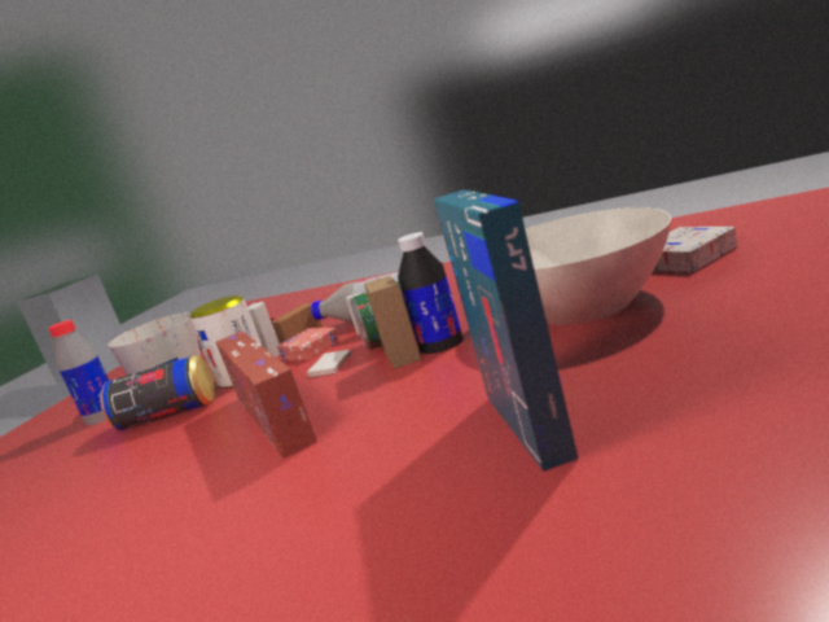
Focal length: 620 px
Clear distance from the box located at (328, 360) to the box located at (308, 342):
0.029 m
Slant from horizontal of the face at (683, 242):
0°
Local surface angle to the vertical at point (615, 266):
21°
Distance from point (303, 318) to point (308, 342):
0.119 m
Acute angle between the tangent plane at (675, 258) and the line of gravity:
2°
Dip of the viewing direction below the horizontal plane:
16°
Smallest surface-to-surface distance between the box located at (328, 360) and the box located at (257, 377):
0.051 m
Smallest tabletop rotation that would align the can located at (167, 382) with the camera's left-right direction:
5°
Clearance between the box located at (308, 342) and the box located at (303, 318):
0.033 m
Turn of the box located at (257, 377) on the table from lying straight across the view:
62°
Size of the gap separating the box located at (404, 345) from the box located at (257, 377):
0.129 m
